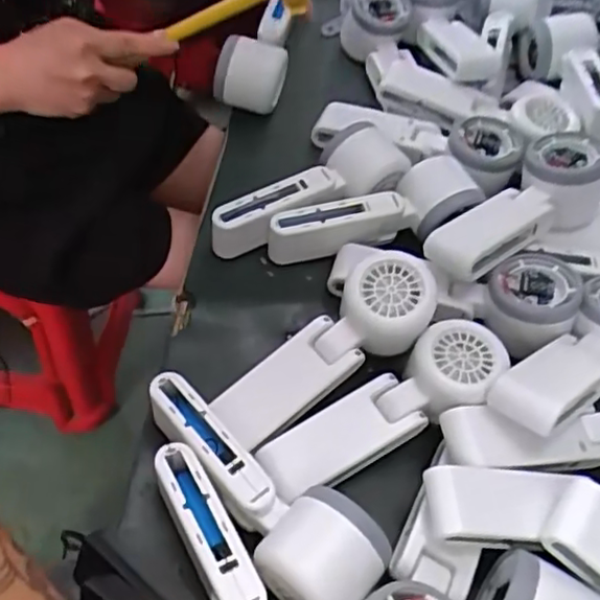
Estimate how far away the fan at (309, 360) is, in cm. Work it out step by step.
Edges: (412, 256), (247, 450)
True size ≈ 16.2 cm
Apparent size = √((412 - 247)² + (450 - 256)²) = 255 px
Focal length ≈ 660 px
Depth = focal length · true size / apparent size = 660 · 16.2 / 255 = 41.9 cm
